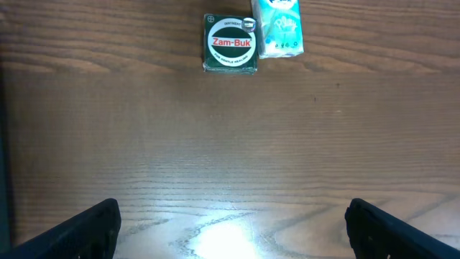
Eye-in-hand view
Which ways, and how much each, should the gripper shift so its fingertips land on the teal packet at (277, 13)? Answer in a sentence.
The arm brings its fingertips to the teal packet at (277, 13) by translating the gripper 52 millimetres to the right, 75 millimetres up and 228 millimetres forward.
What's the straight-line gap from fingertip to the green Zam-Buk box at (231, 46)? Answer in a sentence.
From the end effector fingertips to the green Zam-Buk box at (231, 46) it is 218 millimetres.
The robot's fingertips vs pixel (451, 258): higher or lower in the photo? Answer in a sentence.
In the photo, the robot's fingertips appear higher than pixel (451, 258).
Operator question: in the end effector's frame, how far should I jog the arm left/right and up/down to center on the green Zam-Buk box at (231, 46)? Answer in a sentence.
The gripper should go 1 millimetre to the left and 40 millimetres up.
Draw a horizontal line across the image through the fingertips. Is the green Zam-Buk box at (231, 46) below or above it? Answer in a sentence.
The green Zam-Buk box at (231, 46) appears above the fingertips in the image.
